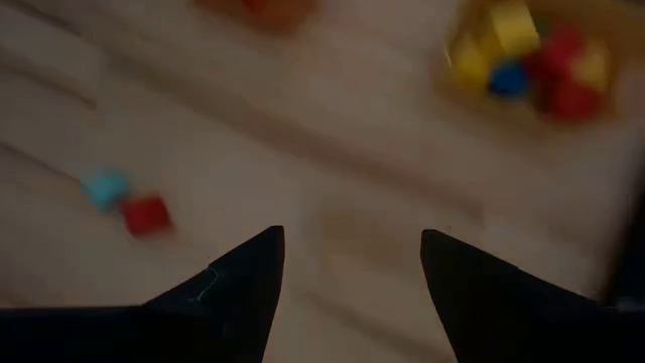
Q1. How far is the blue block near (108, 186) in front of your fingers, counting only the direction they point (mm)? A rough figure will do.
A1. Around 203 millimetres forward.

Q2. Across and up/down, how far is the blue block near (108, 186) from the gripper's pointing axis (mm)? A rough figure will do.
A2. It's 224 millimetres left and 59 millimetres down in the gripper's frame.

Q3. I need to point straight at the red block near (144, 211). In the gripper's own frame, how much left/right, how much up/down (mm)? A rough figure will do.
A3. The sideways and vertical offset from the gripper's axis to the red block near (144, 211) is 180 millimetres left and 76 millimetres down.

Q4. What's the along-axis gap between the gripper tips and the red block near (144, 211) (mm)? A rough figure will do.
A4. Around 182 millimetres forward.

